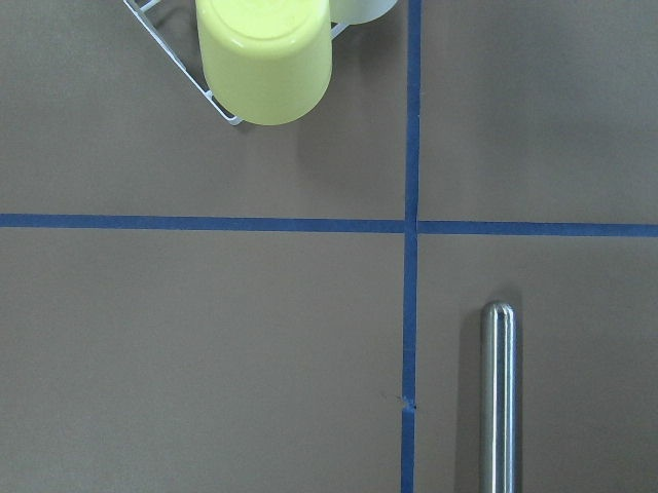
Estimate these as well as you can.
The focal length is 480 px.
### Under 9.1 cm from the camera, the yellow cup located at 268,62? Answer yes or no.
no

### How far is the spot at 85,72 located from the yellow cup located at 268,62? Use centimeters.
22.1 cm

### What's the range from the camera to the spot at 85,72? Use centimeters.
35.8 cm

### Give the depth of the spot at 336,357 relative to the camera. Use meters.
0.361 m

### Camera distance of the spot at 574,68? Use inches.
14.2 in

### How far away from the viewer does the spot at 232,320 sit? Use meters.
0.360 m

